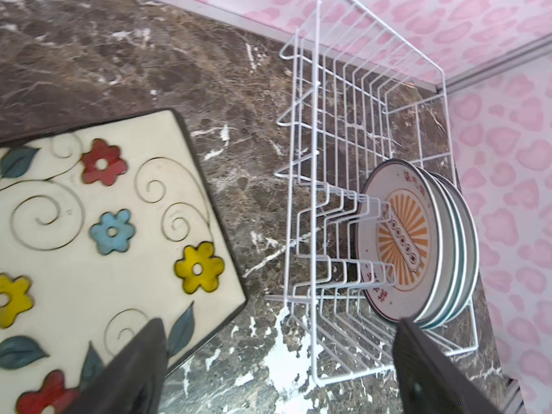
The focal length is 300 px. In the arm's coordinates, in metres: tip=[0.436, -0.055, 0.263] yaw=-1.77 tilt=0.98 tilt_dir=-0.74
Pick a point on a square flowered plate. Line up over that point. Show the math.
Square flowered plate: pixel (53, 237)
Where the gripper would land: (125, 294)
Offset right in the picture ≈ -0.059 m
Offset up in the picture ≈ 0.042 m
Picture right, in the arm's axes = (cos(yaw), sin(yaw)) = (cos(-1.77), sin(-1.77)) = (-0.198, -0.980)
Picture up, in the arm's axes = (-sin(yaw), cos(yaw)) = (0.980, -0.198)
Move = offset right * picture right + offset up * picture up = -0.059 * (-0.198, -0.980) + 0.042 * (0.980, -0.198) = (0.053, 0.050) m
Target = tip + move = (0.436, -0.055) + (0.053, 0.050) = (0.489, -0.005) m
Length of the move = sqrt(0.053^2 + 0.050^2) = 0.073 m
Lined up before the move (within 0.02 m)? 0.073 >= 0.02, so no
